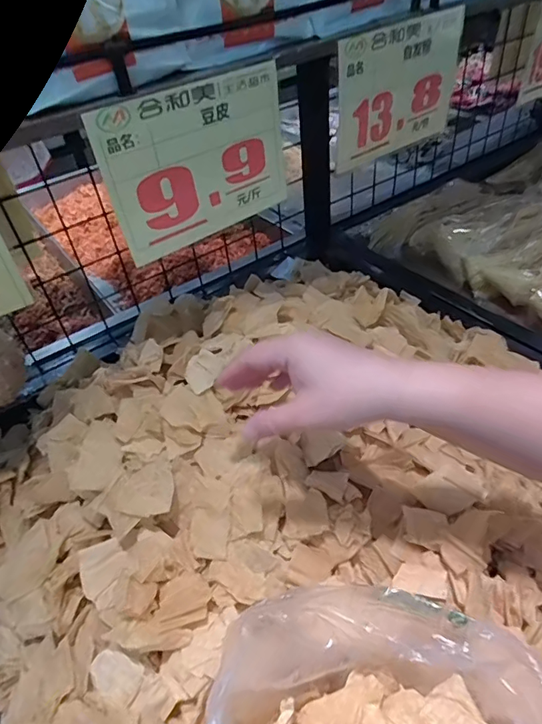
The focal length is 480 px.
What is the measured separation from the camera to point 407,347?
606mm

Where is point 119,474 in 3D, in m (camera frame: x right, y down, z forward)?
(-0.159, 0.118, 0.506)

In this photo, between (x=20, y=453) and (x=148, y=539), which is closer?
(x=148, y=539)

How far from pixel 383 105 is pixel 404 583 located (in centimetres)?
56.0

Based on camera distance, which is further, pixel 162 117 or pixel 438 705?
pixel 162 117

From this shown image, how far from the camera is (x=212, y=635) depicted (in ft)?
1.321

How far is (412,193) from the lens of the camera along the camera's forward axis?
1140mm

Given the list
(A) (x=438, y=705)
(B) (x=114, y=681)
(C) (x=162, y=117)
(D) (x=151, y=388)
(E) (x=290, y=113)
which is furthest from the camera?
(E) (x=290, y=113)

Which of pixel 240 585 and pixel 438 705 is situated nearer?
pixel 438 705

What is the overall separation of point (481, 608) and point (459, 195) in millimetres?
896

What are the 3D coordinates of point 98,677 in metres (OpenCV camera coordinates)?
(-0.142, 0.260, 0.398)

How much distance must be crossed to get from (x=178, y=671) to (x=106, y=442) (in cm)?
23.9

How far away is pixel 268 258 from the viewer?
967 millimetres

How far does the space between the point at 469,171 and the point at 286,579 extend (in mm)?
1167

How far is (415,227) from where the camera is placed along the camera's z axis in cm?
97.1

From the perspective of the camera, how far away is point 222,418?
1.688 ft

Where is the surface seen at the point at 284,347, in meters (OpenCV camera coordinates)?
(0.010, -0.011, 0.345)

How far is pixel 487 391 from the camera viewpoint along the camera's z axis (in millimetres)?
320

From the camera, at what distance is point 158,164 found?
48.4cm

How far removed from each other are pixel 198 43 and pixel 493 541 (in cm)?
56.8

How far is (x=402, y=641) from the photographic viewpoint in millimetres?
306

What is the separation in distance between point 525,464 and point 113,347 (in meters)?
0.662

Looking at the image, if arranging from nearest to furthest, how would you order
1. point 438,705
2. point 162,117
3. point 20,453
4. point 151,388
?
point 438,705
point 162,117
point 151,388
point 20,453
